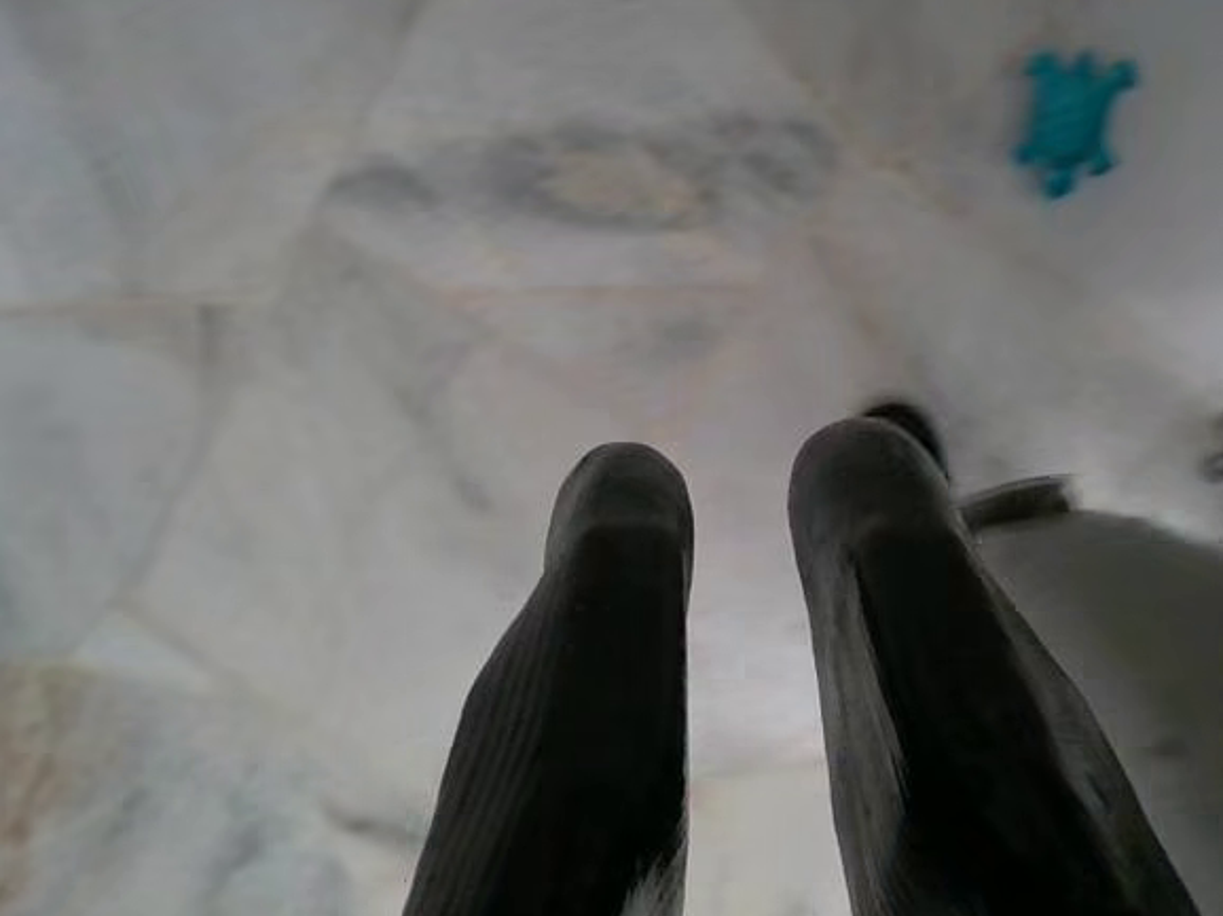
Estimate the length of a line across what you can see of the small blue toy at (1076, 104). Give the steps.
Actual span ≈ 9.1 cm
Edge pixels: (1065, 195), (1083, 52)
Span in the image = √((1083 − 1065)² + (195 − 52)²) = 144 px
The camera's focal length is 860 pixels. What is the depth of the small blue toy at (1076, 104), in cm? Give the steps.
Distance = focal length × actual span ÷ span in the image = 860 × 9.1 ÷ 144 = 54.3 cm
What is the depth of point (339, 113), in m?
0.642
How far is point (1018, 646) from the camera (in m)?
0.064
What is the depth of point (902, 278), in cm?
59.4
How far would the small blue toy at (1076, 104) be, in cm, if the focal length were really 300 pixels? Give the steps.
Distance = focal length × actual span ÷ span in the image = 300 × 9.1 ÷ 144 = 19.0 cm
